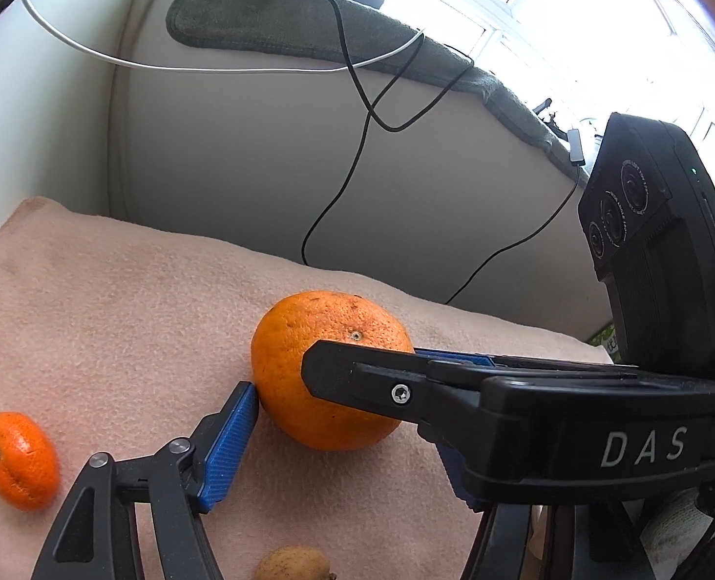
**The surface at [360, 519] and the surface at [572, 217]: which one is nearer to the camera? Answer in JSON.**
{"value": "surface at [360, 519]"}

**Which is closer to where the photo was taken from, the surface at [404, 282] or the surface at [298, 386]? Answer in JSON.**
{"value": "surface at [298, 386]"}

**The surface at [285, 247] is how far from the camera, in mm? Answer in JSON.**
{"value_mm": 343}

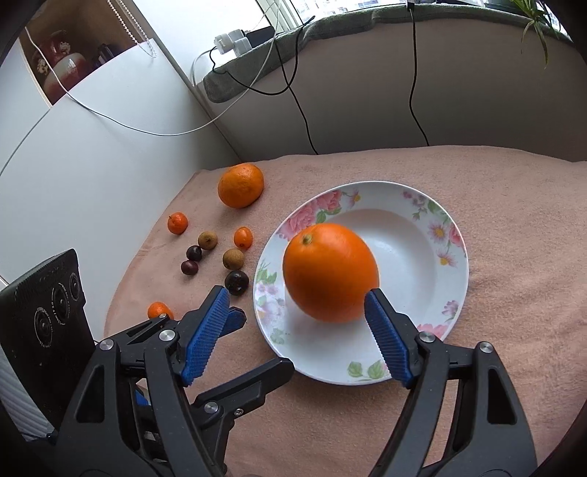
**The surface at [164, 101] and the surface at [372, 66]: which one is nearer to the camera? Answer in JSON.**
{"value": "surface at [372, 66]"}

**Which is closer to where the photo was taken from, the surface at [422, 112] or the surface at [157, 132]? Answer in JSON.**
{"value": "surface at [422, 112]"}

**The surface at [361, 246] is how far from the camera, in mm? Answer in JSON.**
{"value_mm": 137}

